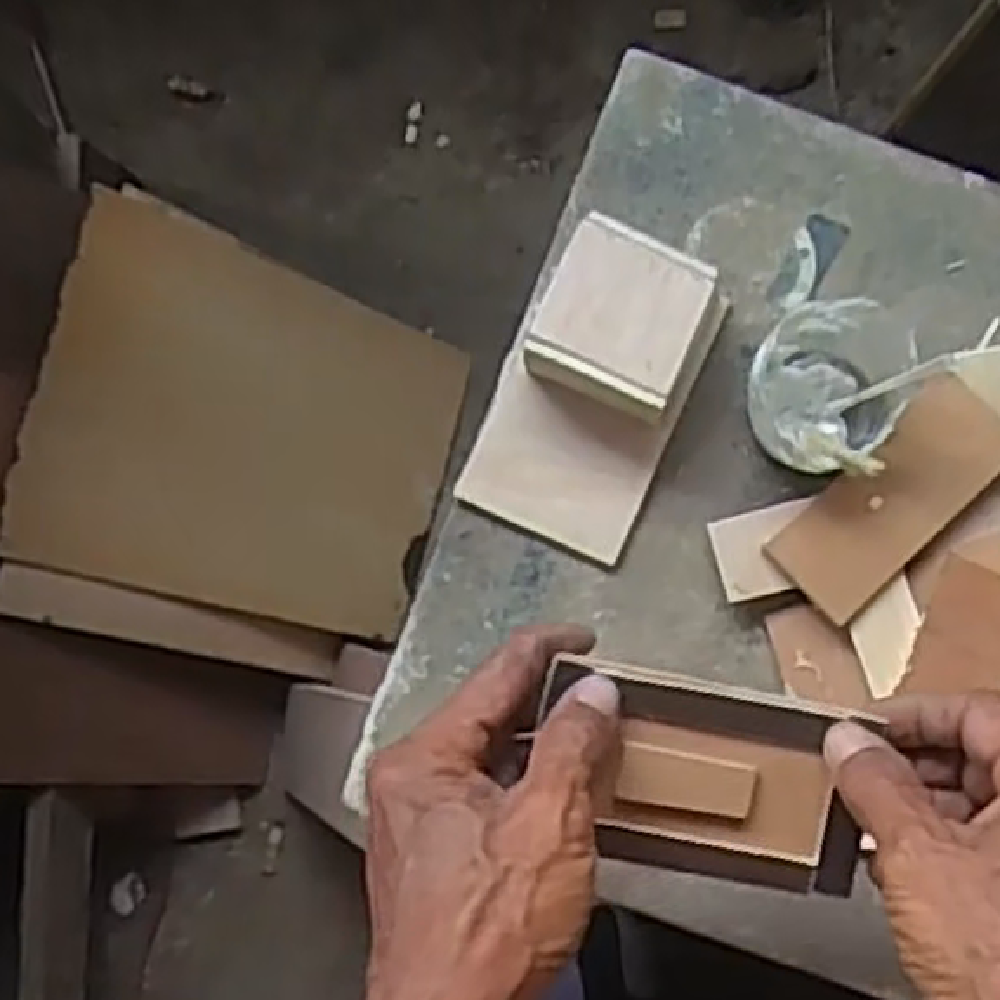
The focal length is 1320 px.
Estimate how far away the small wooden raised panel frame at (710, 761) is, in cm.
44.0
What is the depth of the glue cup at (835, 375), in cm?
54.9
